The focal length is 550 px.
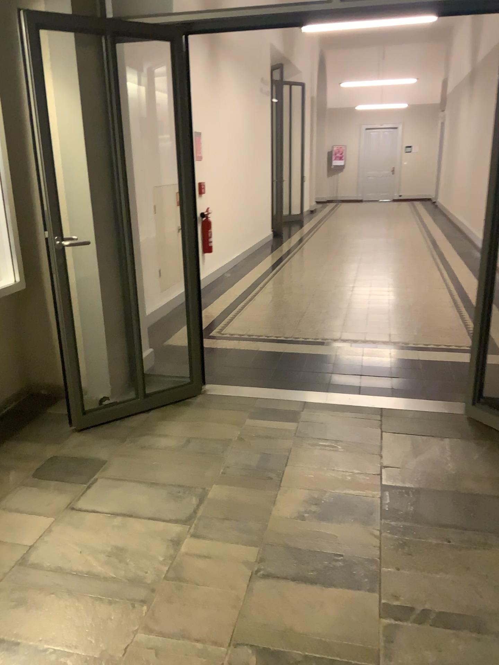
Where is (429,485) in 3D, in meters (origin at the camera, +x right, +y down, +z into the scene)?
(0.82, 0.73, 2.51)

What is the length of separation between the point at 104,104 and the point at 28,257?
3.29ft

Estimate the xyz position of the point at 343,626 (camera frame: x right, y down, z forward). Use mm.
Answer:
(301, 959, 1766)

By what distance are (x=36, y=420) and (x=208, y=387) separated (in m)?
1.05

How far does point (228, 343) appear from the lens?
4.42 meters

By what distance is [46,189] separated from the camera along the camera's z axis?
2.65 metres

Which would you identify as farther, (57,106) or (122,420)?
(122,420)

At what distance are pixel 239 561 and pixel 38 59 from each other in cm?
236

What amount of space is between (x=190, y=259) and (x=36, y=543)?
5.66 ft

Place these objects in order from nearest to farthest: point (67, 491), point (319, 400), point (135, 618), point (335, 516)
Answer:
point (135, 618)
point (335, 516)
point (67, 491)
point (319, 400)

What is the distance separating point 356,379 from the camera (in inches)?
145

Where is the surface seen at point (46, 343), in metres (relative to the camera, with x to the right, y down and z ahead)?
(-1.28, 0.11, 3.53)

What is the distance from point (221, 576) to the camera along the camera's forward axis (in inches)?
78.3

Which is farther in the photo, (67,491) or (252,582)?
(67,491)

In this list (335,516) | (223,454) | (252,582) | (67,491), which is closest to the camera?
(252,582)

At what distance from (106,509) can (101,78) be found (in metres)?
2.28

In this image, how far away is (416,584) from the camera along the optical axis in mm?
1937

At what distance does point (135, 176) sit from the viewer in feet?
15.4

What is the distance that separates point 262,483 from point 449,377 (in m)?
1.77

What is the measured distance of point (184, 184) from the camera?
3.15 m

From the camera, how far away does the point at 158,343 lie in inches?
138

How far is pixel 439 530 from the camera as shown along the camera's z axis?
2.21m

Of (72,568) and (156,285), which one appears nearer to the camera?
(72,568)
